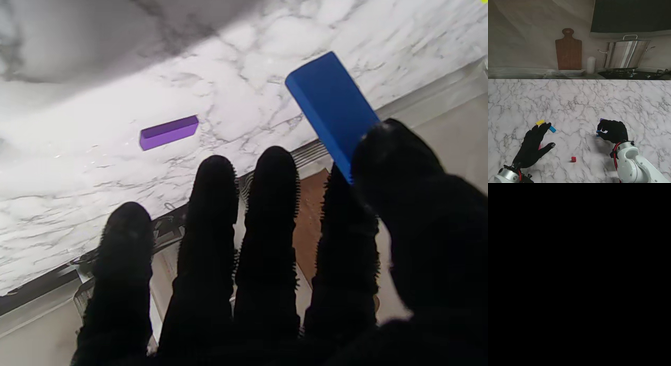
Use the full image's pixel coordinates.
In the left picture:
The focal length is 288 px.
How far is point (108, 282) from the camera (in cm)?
9.5
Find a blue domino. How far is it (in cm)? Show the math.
Pixel: (332, 109)
Opposite edges: (315, 132), (366, 100)
Apparent size = sqrt((366 - 315)^2 + (132 - 100)^2) = 60 px
Real size ≈ 1.9 cm
Depth = focal length * real size / apparent size = 288 * 1.9 / 60 = 9.1 cm
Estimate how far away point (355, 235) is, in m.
0.105
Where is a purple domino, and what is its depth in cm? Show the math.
Pixel: (169, 132)
Opposite edges: (139, 141), (198, 123)
Apparent size = sqrt((198 - 139)^2 + (141 - 123)^2) = 62 px
Real size ≈ 4.5 cm
Depth = focal length * real size / apparent size = 288 * 4.5 / 62 = 20.9 cm
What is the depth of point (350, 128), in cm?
9.1
